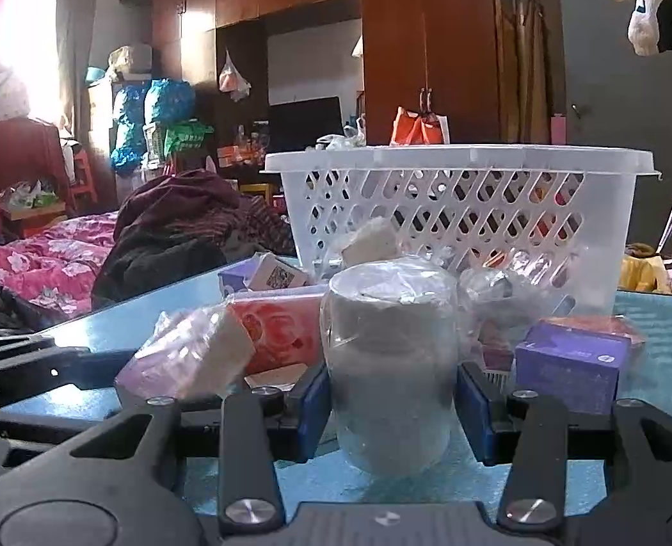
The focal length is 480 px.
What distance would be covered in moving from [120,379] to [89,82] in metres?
3.95

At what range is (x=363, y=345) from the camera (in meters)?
0.13

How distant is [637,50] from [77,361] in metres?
1.33

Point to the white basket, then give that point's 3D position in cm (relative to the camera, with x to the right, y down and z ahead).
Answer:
(464, 208), at (8.1, -4.0, 29.2)

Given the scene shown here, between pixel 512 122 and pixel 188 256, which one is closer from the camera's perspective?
pixel 188 256

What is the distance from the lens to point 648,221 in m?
2.21

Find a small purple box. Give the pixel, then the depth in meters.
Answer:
(570, 365), 0.191 meters

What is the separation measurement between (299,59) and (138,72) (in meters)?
1.29

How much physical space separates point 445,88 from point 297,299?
2.38 meters

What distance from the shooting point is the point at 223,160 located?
3.22 meters

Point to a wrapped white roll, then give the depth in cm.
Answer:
(391, 362), 12.4 cm

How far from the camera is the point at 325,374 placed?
135 mm

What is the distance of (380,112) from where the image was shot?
256.8 centimetres

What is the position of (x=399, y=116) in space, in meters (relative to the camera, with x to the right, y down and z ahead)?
(0.329, -0.843, 2.473)

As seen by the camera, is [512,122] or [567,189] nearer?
[567,189]

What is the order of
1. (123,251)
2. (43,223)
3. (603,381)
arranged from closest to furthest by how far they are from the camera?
(603,381)
(123,251)
(43,223)

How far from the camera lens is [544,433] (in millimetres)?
79

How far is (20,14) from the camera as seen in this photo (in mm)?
2645

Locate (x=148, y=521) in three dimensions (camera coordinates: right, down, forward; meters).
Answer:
(-0.026, 0.033, 0.054)

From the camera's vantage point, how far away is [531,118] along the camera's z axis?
2433mm
